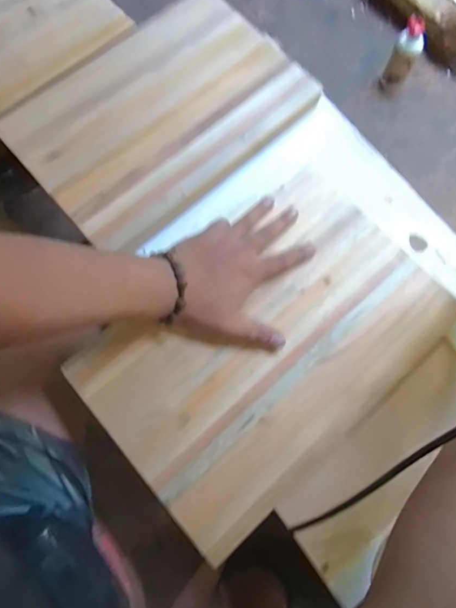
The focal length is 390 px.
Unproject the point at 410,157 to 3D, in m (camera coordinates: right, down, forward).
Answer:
(0.532, -0.428, 1.141)

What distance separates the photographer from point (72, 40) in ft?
1.92

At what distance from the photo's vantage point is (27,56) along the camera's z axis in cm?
57.6

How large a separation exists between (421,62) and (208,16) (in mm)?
1006

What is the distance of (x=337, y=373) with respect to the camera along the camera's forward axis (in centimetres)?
42.3

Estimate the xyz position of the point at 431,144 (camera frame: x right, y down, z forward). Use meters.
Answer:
(0.601, -0.473, 1.154)

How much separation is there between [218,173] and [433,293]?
0.993ft

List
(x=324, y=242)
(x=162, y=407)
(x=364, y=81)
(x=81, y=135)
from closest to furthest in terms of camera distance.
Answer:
(x=162, y=407) < (x=324, y=242) < (x=81, y=135) < (x=364, y=81)

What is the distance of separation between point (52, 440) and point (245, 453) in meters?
0.22

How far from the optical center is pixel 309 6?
1.33m

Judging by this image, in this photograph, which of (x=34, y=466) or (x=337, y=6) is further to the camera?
(x=337, y=6)

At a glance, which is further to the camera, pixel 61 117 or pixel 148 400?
pixel 61 117

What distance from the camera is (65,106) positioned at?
53.5 centimetres

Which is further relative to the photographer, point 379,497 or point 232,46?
point 232,46

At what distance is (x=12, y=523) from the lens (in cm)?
40.4

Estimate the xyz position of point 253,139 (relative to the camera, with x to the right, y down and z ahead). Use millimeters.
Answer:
(35, -223, 530)

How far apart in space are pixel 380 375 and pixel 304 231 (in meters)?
0.18

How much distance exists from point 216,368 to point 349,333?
151 mm

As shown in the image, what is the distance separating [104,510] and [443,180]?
1.21 m

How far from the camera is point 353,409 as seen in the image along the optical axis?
413 mm

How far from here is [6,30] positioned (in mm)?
594

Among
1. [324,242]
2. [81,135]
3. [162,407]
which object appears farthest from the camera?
[81,135]

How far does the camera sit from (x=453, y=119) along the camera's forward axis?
1184 millimetres
